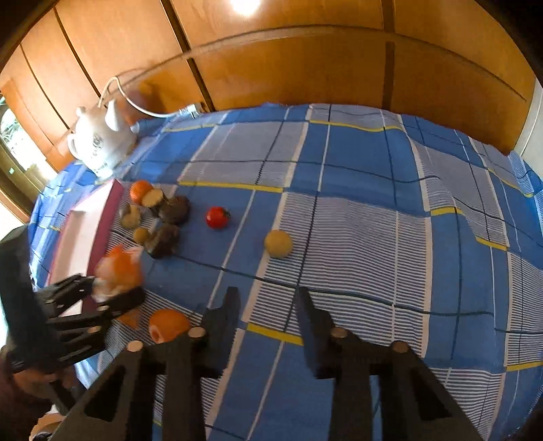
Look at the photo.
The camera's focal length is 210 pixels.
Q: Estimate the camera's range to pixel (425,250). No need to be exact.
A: It's 169mm away.
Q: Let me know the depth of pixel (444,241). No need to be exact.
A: Looks like 157mm.
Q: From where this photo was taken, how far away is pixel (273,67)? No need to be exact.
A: The camera is 299mm from pixel (273,67).
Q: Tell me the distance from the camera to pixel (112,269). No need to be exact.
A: Depth: 155mm.
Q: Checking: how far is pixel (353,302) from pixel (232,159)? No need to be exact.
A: The distance is about 247mm.
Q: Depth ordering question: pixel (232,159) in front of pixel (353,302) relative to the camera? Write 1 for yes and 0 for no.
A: 0
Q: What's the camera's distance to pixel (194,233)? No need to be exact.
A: It's roughly 238mm from the lens.
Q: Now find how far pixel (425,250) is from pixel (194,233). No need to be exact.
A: Close to 258mm.
